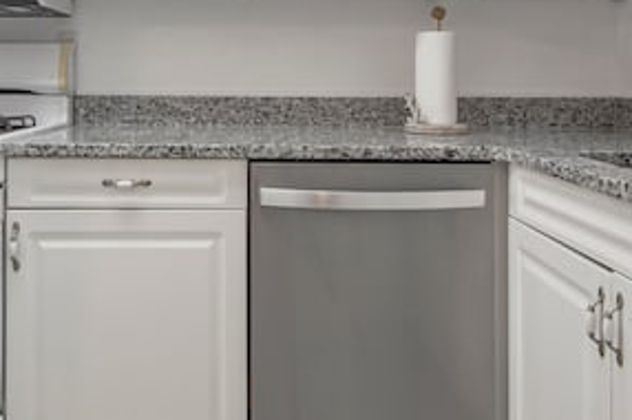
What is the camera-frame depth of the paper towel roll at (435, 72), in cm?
212.7
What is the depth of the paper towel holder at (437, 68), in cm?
214.8
